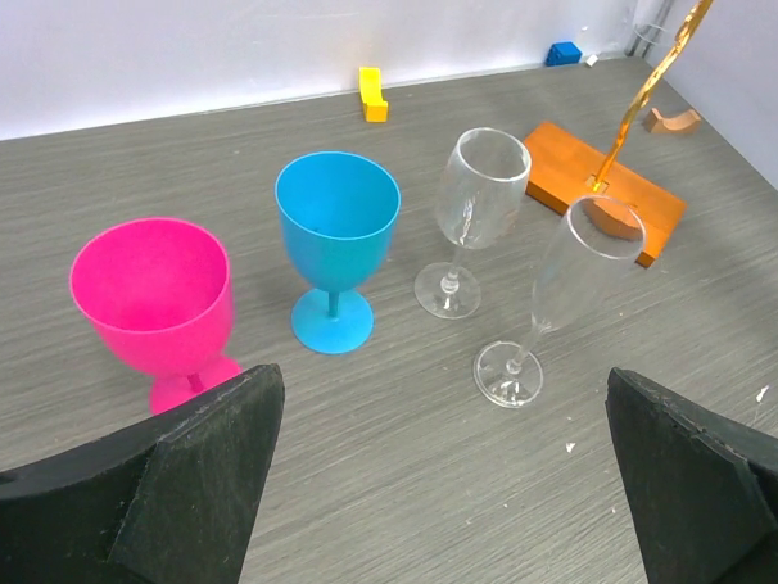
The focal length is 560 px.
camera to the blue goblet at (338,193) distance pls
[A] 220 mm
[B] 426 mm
B
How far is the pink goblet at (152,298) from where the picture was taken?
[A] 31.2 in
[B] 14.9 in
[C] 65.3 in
B
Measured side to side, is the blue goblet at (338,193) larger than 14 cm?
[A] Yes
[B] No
B
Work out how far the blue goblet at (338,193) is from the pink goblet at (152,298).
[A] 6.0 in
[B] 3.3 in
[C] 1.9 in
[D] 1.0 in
A
